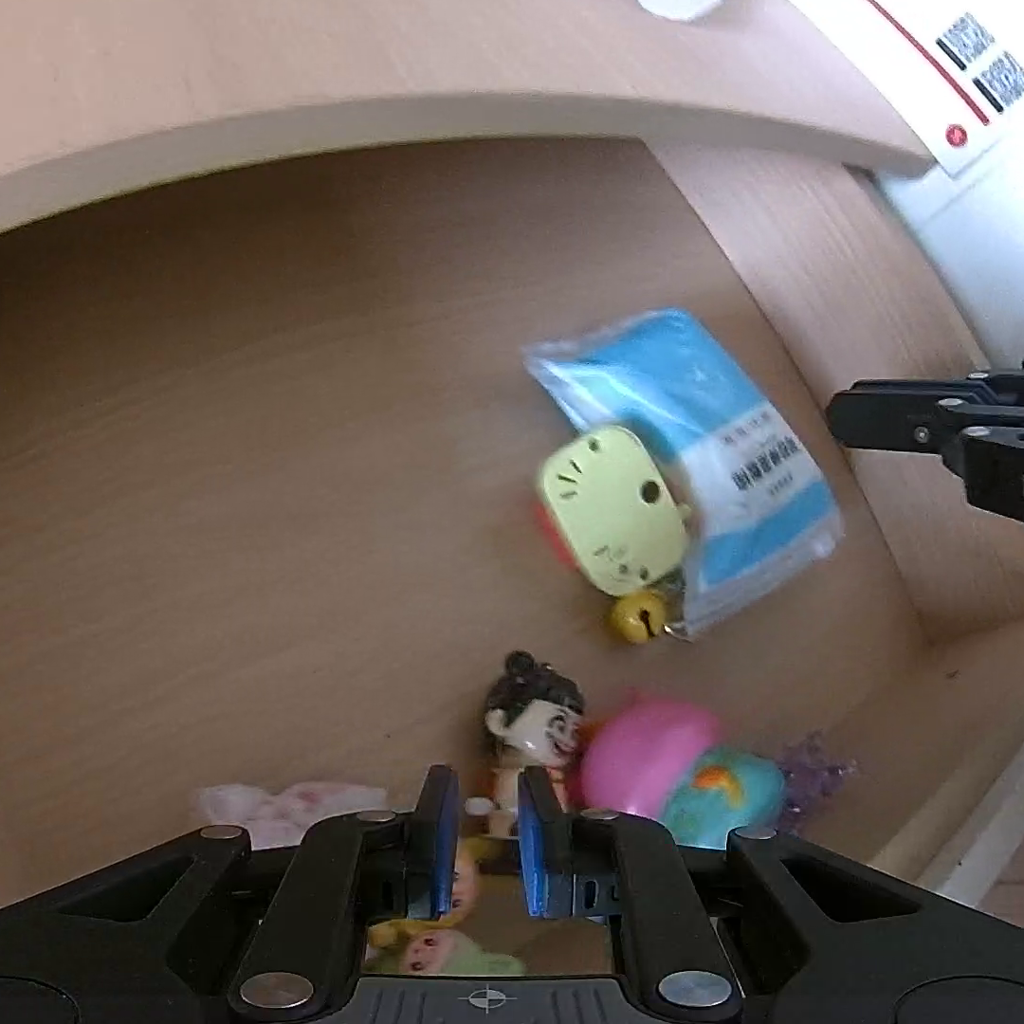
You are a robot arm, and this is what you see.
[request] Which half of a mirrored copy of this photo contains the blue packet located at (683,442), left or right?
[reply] left
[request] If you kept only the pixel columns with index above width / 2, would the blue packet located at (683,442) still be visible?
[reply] yes
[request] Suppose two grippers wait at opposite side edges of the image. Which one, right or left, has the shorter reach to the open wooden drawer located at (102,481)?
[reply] left
